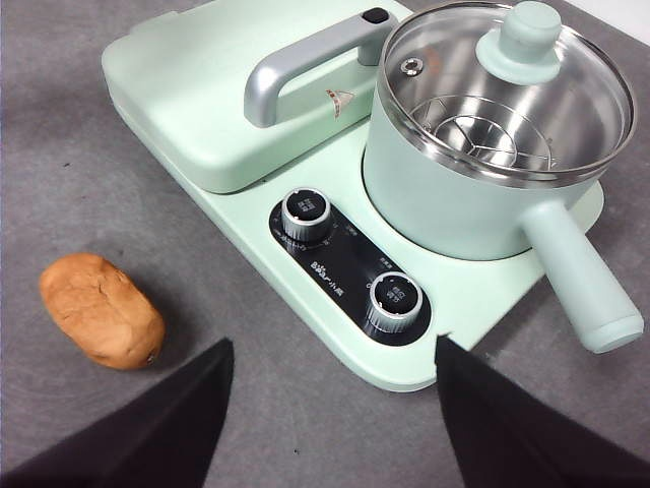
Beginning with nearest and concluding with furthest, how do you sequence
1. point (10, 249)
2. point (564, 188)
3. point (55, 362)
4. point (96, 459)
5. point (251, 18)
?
point (96, 459), point (564, 188), point (55, 362), point (10, 249), point (251, 18)

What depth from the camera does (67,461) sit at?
7.0 cm

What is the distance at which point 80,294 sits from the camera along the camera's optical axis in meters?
0.30

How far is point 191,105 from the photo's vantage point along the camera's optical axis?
33.3cm

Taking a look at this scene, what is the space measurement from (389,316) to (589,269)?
110mm

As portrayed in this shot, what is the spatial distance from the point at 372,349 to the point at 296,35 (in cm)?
26.9

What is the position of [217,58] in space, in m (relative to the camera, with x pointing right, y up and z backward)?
(-0.091, 0.145, -0.362)

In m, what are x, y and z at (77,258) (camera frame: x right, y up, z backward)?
(-0.171, -0.011, -0.309)

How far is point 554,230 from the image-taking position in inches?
10.25

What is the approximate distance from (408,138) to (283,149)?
0.348 feet

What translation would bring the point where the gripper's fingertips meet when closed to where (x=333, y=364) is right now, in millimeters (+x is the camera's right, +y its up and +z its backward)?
(-1, -58, -206)

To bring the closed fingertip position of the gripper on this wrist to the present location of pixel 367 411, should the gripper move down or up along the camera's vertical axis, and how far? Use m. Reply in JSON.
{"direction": "down", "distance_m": 0.086}

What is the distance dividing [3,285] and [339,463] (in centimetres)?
27.6

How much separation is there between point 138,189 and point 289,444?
248mm

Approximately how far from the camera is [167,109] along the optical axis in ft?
1.08

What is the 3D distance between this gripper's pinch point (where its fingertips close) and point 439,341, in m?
0.03

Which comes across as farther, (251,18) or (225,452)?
(251,18)

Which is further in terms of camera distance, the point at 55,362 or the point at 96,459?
the point at 55,362

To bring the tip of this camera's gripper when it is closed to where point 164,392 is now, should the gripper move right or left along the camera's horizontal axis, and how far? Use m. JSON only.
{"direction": "left", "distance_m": 0.034}

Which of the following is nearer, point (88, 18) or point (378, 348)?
point (378, 348)

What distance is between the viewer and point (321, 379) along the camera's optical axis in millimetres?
323

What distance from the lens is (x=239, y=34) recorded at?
384 millimetres

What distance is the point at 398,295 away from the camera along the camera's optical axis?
0.920ft

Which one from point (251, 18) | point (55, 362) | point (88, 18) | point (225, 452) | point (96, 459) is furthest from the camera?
point (88, 18)

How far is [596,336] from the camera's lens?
228 mm

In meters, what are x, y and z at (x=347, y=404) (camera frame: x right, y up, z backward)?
(0.010, -0.111, -0.315)

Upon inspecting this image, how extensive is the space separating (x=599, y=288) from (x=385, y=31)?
0.752 ft
